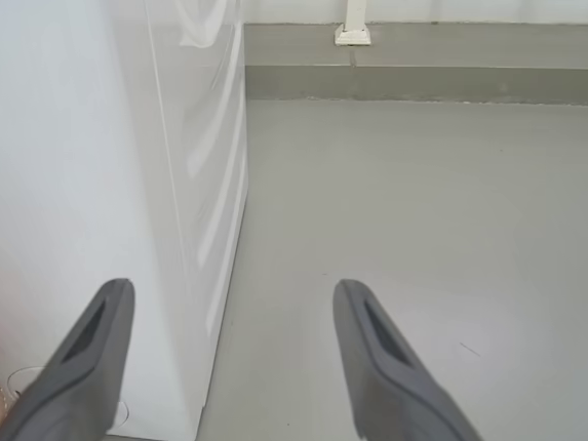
Measured from the camera, the spot at pixel (300,29) is 108.3 cm away.
Of the spot at pixel (238,275) and the spot at pixel (38,52), the camera is closer to the spot at pixel (38,52).
As the crow flies, the spot at pixel (352,58) to the spot at pixel (238,275) is 53.7 cm.
Measured from the camera, the spot at pixel (573,416) is 45.8 cm away.
From the camera's viewpoint, the closer of the spot at pixel (280,49) and the spot at pixel (370,201) is the spot at pixel (370,201).
The distance from the spot at pixel (280,49) to the spot at pixel (300,29) is 11.1 cm.
